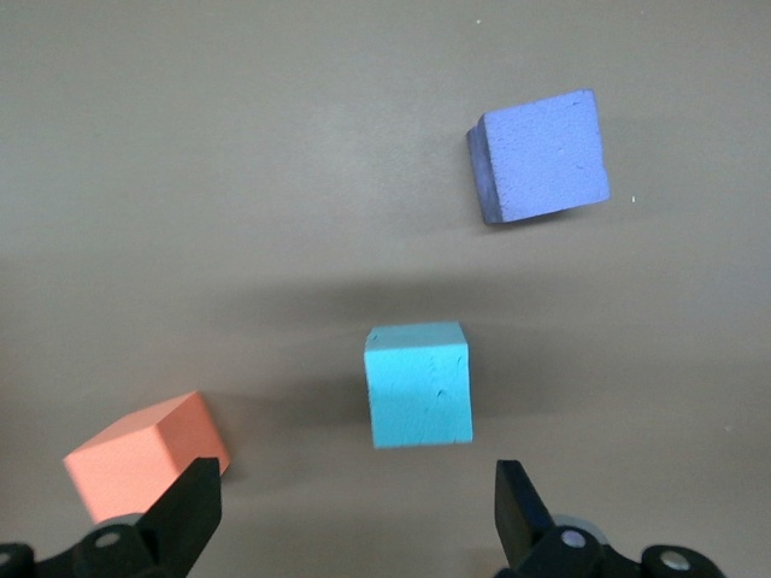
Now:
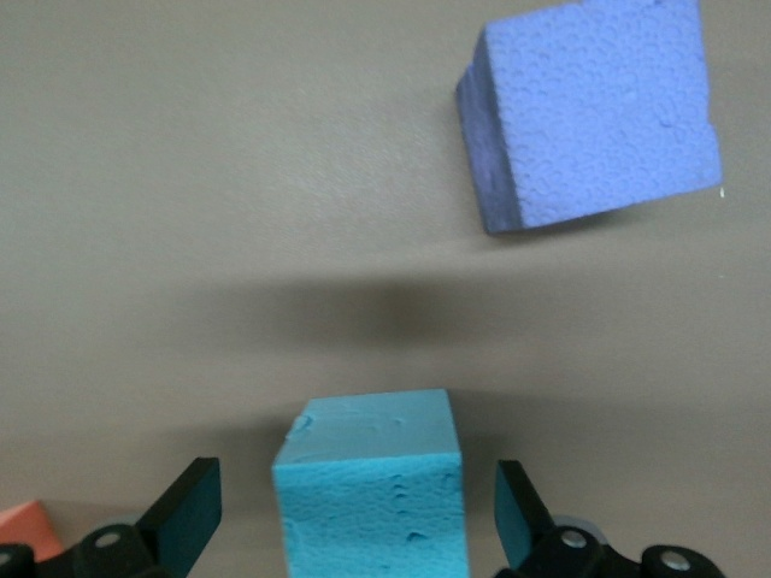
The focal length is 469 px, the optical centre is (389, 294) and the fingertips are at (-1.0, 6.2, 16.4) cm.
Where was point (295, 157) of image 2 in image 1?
[366, 174]
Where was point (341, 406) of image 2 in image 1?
[394, 329]
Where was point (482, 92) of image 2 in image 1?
[482, 144]
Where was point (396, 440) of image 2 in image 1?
[430, 341]
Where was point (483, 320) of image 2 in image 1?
[482, 282]
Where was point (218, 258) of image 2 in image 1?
[317, 238]
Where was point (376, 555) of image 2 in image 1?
[420, 403]
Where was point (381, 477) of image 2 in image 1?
[423, 358]
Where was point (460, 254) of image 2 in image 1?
[468, 236]
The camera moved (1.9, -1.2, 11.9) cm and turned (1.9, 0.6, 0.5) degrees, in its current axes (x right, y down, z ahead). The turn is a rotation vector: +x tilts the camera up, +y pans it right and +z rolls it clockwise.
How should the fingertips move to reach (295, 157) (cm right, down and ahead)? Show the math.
In image 1: (366, 174)
Lens distortion: small
Corrected for the turn = (366, 174) rotated by (-1.9, -0.6, -0.5) degrees = (360, 191)
Parallax in x = 360 - 295 = 65 px
Pixels from centre = 360 - 389 = -29 px
Depth = (focal length · move right - pixels from centre · move ahead) / parallax = (469 · 1.9 - (-29) · 11.9) / 65 = (891.1 - (-345.1)) / 65 = 1236.2 / 65 = 19.0 cm
Right of the camera = (x - centre x) · depth / focal length = (295 - 389) · 19.0 / 469 = -3.8 cm
Down from the camera = (y - centre y) · depth / focal length = (157 - 294) · 19.0 / 469 = -5.6 cm
Offset = (right, down, depth) - fingertips = (-3.8, -5.6, 19.0) - (-1.0, 6.2, 16.4) = (-2.8, -11.8, 2.6) cm
Would the fingertips close on that exact spot? no
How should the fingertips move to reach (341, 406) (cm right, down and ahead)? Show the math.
In image 1: (394, 329)
Lens distortion: small
Corrected for the turn = (394, 329) rotated by (-1.9, -0.6, -0.5) degrees = (389, 345)
Parallax in y = 345 - 406 = -61 px
Pixels from centre = 345 - 294 = 51 px
Depth = (focal length · move down - pixels from centre · move ahead) / parallax = (469 · (-1.2) - 51 · 11.9) / (-61) = (-562.8 - 606.9) / (-61) = -1169.7 / (-61) = 19.2 cm
Right of the camera = (x - centre x) · depth / focal length = (341 - 389) · 19.2 / 469 = -2.0 cm
Down from the camera = (y - centre y) · depth / focal length = (406 - 294) · 19.2 / 469 = 4.6 cm
Offset = (right, down, depth) - fingertips = (-2.0, 4.6, 19.2) - (-1.0, 6.2, 16.4) = (-1.0, -1.6, 2.8) cm
Would the fingertips close on that exact spot? no
